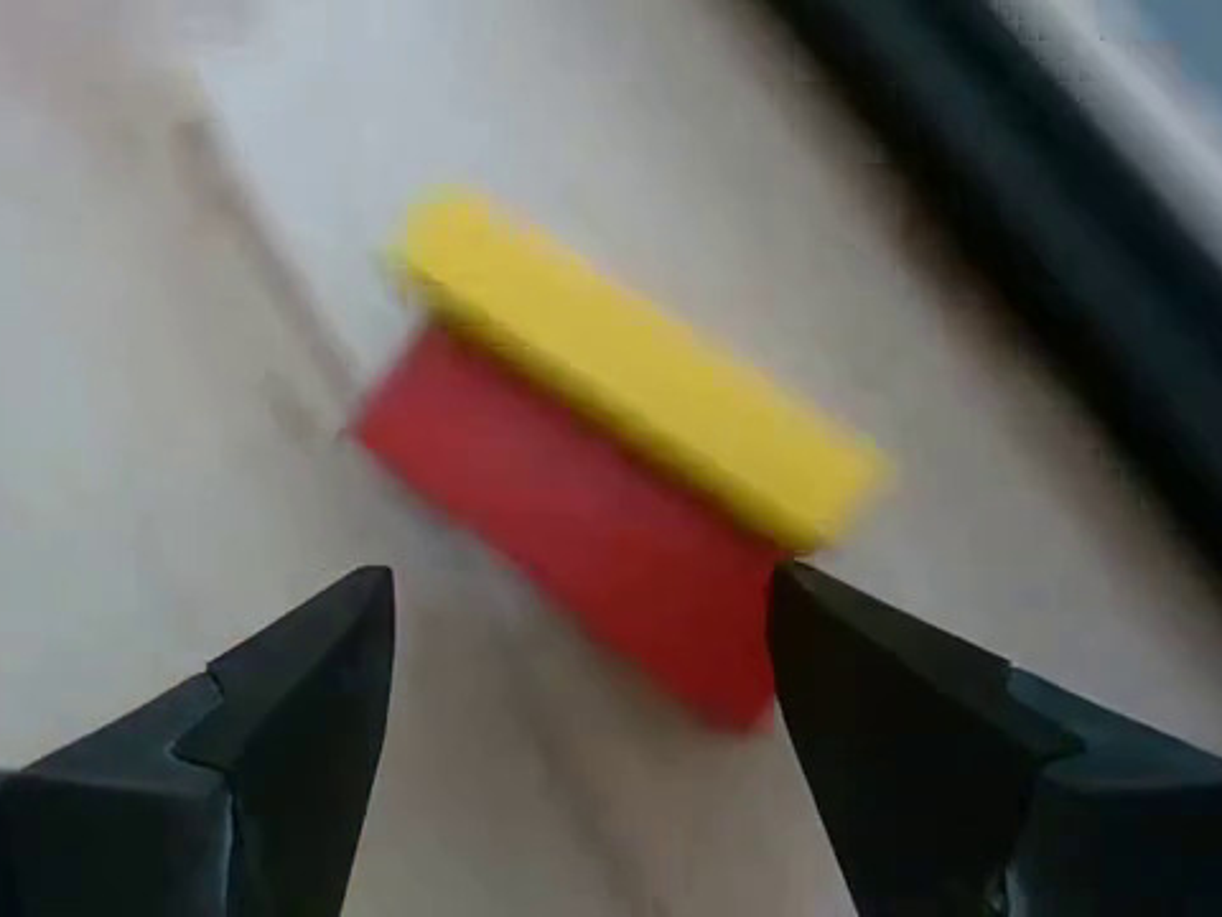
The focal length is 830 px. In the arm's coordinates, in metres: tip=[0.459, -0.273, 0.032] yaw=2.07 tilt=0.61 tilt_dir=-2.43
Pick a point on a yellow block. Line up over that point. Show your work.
Yellow block: pixel (642, 370)
Where the gripper would land: (583, 609)
Error right in the image ≈ 0.010 m
Error up in the image ≈ 0.032 m
Image right, in the arm's axes = (cos(yaw), sin(yaw)) = (cos(2.07), sin(2.07)) = (-0.479, 0.878)
Image up, in the arm's axes = (-sin(yaw), cos(yaw)) = (-0.878, -0.479)
Move = error right × image right + error up × image up = 0.010 × (-0.479, 0.878) + 0.032 × (-0.878, -0.479) = (-0.033, -0.007) m
Target = tip + move = (0.459, -0.273) + (-0.033, -0.007) = (0.426, -0.280) m
Distance to move = √((-0.033)² + (-0.007)²) = 0.034 m
Lined up before moving (within 0.02 m)? 0.034 ≥ 0.02, so no
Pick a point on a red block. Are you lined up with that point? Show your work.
Red block: pixel (563, 520)
Where the gripper would land: (583, 609)
Error right in the image ≈ -0.003 m
Error up in the image ≈ 0.013 m
Image right, in the arm's axes = (cos(yaw), sin(yaw)) = (cos(2.07), sin(2.07)) = (-0.479, 0.878)
Image up, in the arm's axes = (-sin(yaw), cos(yaw)) = (-0.878, -0.479)
Move = error right × image right + error up × image up = -0.003 × (-0.479, 0.878) + 0.013 × (-0.878, -0.479) = (-0.010, -0.009) m
Target = tip + move = (0.459, -0.273) + (-0.010, -0.009) = (0.449, -0.282) m
Distance to move = √((-0.010)² + (-0.009)²) = 0.013 m
Lined up (within 0.02 m)? 0.013 < 0.02, so yes
